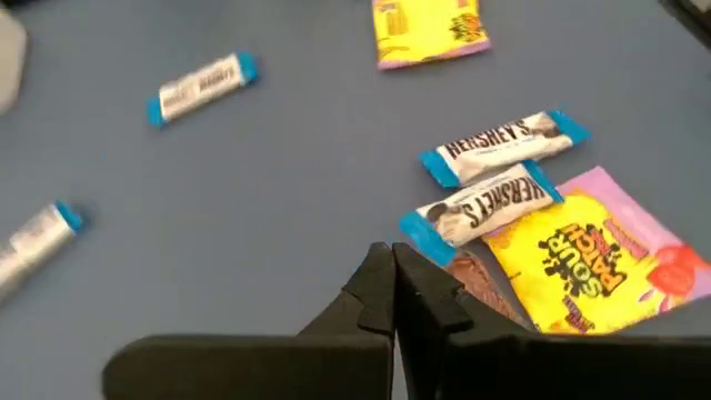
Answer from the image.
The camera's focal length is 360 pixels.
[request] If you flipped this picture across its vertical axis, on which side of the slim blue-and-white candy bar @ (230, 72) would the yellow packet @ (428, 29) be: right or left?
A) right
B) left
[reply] B) left
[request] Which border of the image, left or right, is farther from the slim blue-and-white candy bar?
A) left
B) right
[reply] B) right
